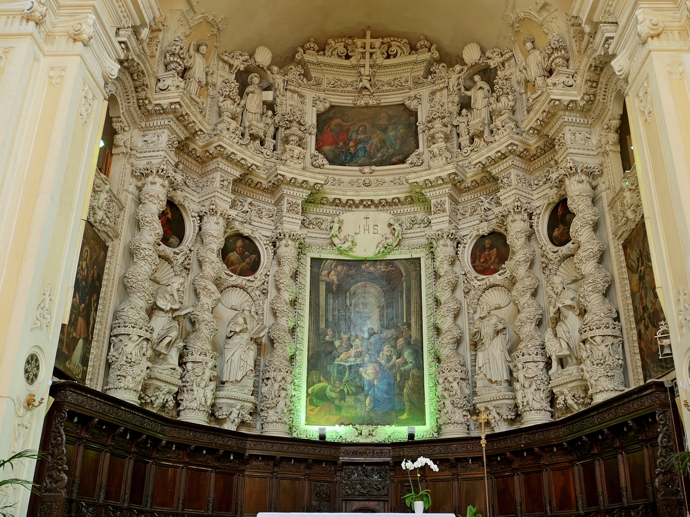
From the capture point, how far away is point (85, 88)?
1056 cm

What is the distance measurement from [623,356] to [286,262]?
7.84 meters

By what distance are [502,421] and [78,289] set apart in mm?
8773

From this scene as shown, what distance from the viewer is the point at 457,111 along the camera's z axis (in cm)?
1816

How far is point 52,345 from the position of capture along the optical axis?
372 inches

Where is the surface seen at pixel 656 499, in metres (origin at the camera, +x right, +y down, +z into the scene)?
(4.21, 3.26, 9.39)

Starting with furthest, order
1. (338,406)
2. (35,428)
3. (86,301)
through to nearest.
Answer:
(338,406), (86,301), (35,428)

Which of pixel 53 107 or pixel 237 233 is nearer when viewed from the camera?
pixel 53 107

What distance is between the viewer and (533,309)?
14770 millimetres

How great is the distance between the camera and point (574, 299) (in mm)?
13767

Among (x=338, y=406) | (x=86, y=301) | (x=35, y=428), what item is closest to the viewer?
(x=35, y=428)

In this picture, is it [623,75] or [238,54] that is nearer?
[623,75]

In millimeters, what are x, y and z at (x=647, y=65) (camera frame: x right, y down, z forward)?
(4208, -2682, 9620)

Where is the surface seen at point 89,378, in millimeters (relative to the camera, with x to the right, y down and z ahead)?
(-4516, 2119, 12400)

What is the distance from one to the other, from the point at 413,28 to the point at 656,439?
13.3m

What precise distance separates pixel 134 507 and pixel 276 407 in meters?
4.20

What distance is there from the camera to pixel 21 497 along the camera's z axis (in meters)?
8.46

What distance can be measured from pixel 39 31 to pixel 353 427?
33.0ft

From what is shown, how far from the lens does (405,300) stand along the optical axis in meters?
17.0

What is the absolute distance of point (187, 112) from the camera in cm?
1500

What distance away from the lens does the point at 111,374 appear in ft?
41.8

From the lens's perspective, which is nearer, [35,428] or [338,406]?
[35,428]

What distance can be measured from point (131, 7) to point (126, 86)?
258 cm
